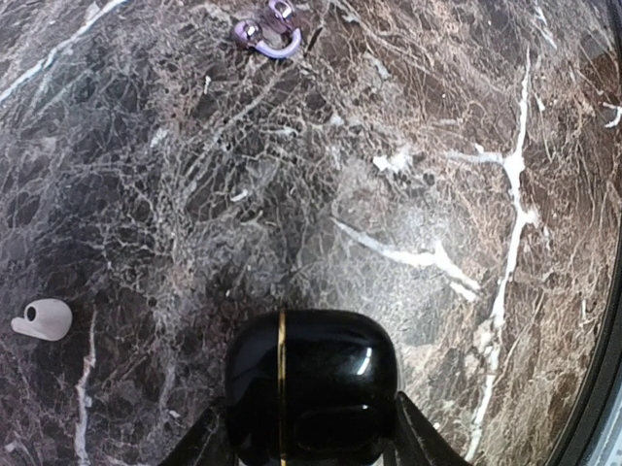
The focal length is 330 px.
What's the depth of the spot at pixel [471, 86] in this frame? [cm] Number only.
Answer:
14.5
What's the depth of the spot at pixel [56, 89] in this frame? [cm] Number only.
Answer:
11.1
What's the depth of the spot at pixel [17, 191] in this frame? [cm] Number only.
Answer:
10.4
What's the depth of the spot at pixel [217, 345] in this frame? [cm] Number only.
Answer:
11.1
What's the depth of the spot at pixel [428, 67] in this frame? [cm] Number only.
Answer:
14.1
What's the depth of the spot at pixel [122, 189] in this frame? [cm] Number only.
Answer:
11.2
